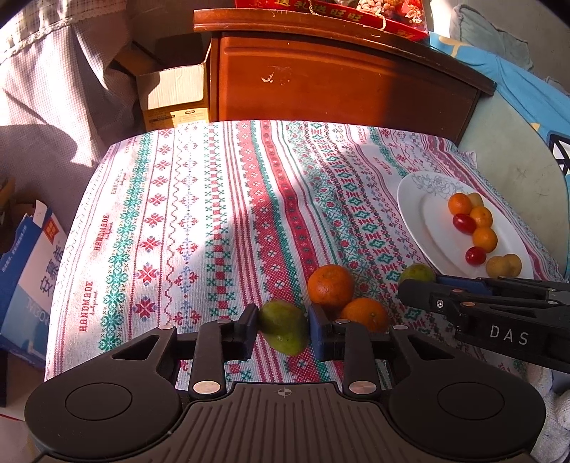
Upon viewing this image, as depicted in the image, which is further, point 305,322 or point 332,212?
point 332,212

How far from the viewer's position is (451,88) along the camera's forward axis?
31.8 cm

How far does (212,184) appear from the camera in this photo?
0.821 ft

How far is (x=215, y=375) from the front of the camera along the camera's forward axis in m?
0.07

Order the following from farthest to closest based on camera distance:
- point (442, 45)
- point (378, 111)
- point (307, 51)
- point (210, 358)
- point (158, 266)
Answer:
point (442, 45) > point (378, 111) > point (307, 51) > point (158, 266) > point (210, 358)

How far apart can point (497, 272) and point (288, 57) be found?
0.34m

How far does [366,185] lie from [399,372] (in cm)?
23.4

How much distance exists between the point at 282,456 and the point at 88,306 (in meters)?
0.18

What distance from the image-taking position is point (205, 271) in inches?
7.20

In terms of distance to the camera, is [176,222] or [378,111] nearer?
[176,222]

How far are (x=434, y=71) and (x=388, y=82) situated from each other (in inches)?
3.33

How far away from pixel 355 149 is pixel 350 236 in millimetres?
157

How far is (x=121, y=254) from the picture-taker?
181 millimetres

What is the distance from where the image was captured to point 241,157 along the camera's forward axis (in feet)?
0.93

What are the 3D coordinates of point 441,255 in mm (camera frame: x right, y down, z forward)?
(144, 9, 217)

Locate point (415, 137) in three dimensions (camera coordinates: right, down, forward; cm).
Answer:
(21.2, -17.8, 37.4)

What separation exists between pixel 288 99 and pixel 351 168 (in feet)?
0.44

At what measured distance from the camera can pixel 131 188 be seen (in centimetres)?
23.1

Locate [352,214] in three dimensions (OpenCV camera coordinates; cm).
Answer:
(6.3, -3.0, 24.7)

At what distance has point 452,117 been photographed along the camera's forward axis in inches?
14.43

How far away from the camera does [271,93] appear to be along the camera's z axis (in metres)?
0.31

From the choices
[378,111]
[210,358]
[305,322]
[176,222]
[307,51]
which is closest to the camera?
[210,358]

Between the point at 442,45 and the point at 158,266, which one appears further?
the point at 442,45
